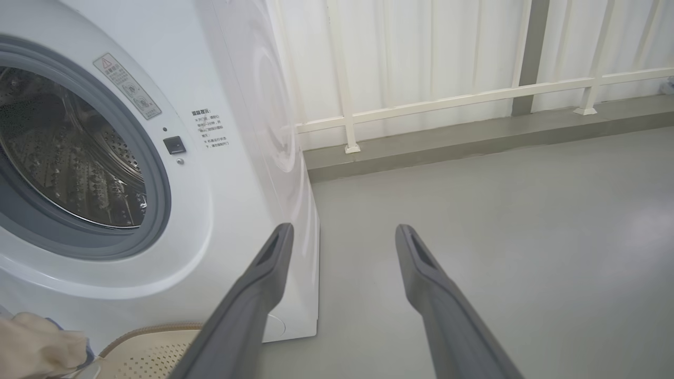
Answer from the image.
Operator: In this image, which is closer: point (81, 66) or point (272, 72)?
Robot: point (81, 66)
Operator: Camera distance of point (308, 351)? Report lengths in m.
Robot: about 0.553 m
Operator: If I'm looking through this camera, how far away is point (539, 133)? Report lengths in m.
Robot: about 1.123 m
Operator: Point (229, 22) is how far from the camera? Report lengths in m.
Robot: about 0.318 m
